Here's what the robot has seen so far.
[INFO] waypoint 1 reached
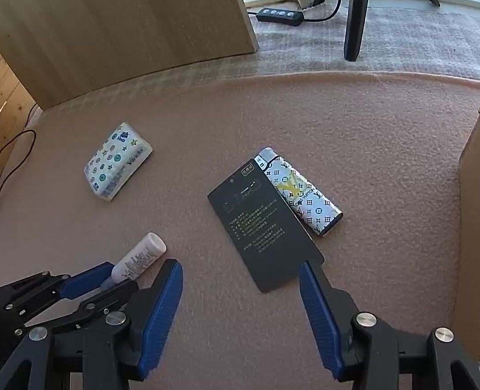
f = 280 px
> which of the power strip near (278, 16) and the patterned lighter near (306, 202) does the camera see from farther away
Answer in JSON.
{"value": "power strip"}
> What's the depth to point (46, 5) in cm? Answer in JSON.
{"value_cm": 27.2}
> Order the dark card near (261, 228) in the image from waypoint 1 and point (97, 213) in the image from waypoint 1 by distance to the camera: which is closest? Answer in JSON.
{"value": "dark card near (261, 228) in the image from waypoint 1"}
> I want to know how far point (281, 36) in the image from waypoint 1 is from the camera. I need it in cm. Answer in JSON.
{"value_cm": 29.1}
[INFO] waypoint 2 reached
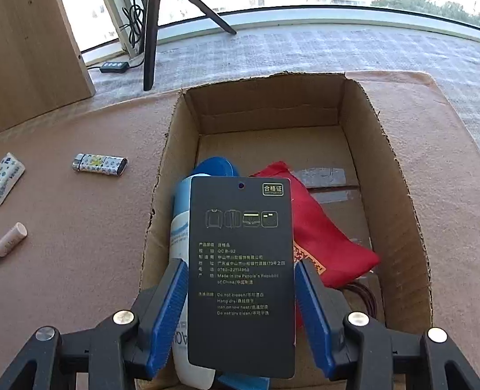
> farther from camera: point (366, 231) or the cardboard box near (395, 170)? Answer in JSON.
{"value": "point (366, 231)"}
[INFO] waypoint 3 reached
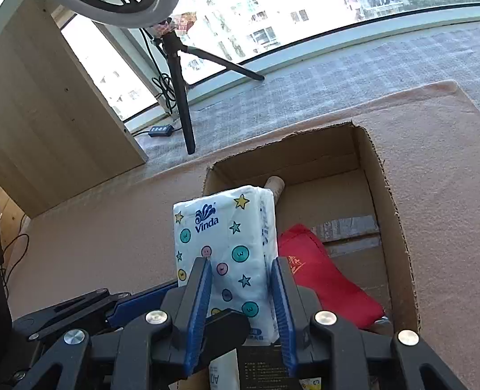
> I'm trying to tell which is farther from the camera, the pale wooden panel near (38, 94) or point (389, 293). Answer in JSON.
{"value": "pale wooden panel near (38, 94)"}
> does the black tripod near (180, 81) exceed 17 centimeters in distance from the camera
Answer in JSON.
{"value": true}
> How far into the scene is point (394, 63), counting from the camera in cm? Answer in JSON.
{"value_cm": 35.4}
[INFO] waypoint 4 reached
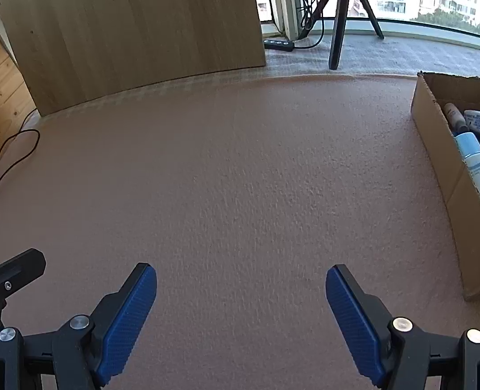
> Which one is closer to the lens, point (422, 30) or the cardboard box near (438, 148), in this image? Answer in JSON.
{"value": "cardboard box near (438, 148)"}
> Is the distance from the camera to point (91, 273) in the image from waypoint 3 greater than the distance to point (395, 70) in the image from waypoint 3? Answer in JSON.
{"value": true}
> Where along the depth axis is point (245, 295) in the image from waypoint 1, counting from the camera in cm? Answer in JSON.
{"value_cm": 18.3}
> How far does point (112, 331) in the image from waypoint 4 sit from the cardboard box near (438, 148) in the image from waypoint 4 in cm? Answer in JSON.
{"value_cm": 30.9}
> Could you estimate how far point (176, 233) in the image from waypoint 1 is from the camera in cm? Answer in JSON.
{"value_cm": 22.6}
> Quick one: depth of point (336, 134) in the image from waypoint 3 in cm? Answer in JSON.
{"value_cm": 25.2}
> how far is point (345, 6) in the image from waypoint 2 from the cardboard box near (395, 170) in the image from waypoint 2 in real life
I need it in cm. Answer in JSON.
{"value_cm": 45.6}
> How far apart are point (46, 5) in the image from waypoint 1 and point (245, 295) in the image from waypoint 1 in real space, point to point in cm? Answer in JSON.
{"value_cm": 48.5}
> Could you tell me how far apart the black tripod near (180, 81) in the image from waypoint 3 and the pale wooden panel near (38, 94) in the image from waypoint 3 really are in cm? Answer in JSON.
{"value_cm": 30.3}
